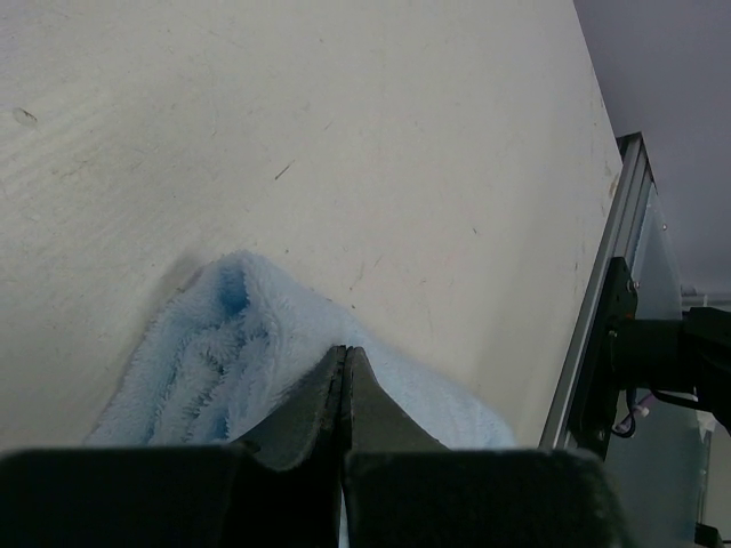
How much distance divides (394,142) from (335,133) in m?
0.040

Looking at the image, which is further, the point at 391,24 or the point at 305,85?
the point at 391,24

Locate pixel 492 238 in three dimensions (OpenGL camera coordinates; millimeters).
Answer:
(79, 26, -292)

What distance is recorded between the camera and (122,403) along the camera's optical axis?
131 millimetres

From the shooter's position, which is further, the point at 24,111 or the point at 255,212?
the point at 255,212

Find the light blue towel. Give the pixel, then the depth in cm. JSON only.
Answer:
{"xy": [218, 365], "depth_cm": 14.5}

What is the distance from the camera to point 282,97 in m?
0.178

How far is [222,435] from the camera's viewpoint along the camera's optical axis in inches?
5.57

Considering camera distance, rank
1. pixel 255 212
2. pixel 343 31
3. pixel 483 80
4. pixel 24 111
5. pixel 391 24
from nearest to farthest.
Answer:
pixel 24 111 < pixel 255 212 < pixel 343 31 < pixel 391 24 < pixel 483 80

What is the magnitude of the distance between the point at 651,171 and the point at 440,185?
47.5 centimetres

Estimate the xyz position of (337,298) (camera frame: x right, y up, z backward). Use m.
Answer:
(-0.015, -0.009, -0.194)

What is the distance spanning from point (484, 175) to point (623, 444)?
1.069ft

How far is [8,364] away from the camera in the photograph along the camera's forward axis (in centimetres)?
11.4

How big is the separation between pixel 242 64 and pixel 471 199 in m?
0.157

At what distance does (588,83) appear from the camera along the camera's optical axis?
43.9 centimetres

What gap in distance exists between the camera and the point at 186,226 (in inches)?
5.85

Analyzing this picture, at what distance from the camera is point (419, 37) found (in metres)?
0.245

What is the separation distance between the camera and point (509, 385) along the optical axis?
0.301m
